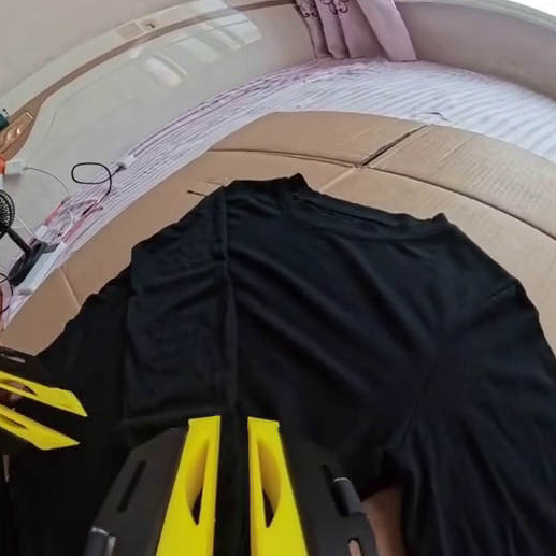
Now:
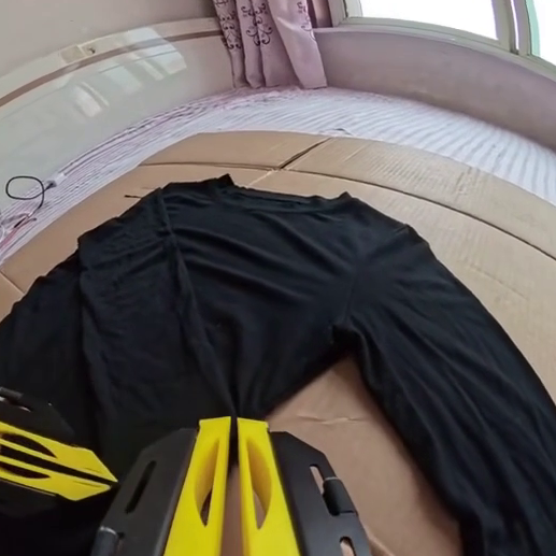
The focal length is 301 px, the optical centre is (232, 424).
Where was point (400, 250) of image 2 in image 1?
[501, 319]
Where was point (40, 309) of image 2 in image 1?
[90, 334]
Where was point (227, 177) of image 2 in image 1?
[299, 178]
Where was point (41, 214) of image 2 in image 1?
[108, 203]
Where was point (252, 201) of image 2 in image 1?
[325, 216]
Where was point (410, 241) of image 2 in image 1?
[516, 305]
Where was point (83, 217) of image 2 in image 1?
[143, 217]
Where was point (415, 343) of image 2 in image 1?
[483, 481]
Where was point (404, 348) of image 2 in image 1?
[467, 487]
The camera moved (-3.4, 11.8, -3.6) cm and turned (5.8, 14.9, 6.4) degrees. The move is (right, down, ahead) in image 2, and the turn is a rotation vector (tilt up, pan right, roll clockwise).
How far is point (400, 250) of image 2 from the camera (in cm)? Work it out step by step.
Same point in image 1: (501, 319)
Lens distortion: too large to triangulate
Depth ≈ 30.5 cm
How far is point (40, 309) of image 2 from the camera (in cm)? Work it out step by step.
Same point in image 1: (90, 334)
Lens distortion: too large to triangulate
Depth ≈ 41.7 cm
